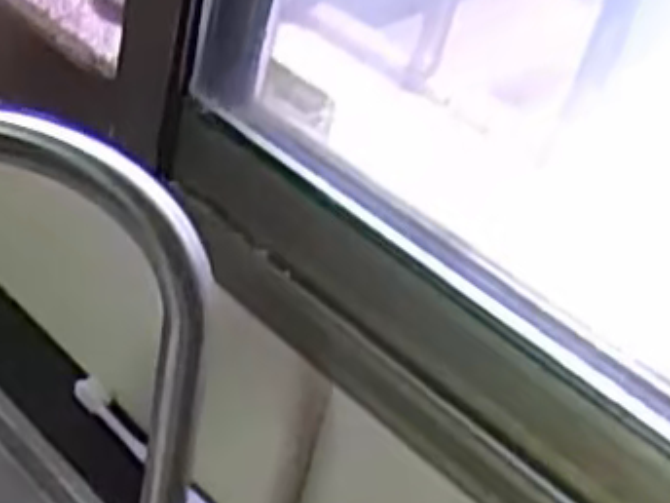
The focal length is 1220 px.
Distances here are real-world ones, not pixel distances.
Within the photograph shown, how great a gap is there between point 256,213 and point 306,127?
57 mm

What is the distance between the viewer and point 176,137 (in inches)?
26.77

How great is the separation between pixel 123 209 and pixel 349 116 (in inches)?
13.72

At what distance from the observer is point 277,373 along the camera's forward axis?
27.15 inches

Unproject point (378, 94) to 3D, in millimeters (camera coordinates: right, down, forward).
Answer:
(28, -105, 833)

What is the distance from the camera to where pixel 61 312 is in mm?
876

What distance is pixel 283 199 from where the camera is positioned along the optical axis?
2.140ft

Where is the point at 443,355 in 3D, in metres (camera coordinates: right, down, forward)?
(0.049, 0.049, 0.615)

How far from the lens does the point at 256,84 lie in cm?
67.5

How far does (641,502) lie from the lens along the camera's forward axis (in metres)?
0.560

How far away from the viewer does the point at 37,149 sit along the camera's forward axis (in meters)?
0.479

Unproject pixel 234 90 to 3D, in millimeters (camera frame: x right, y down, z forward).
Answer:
(-55, -88, 674)

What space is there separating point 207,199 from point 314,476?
0.170 meters

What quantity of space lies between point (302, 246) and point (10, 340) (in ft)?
1.117

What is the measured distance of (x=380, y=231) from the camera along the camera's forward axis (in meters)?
0.609

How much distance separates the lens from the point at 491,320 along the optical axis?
1.938 feet

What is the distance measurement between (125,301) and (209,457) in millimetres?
172
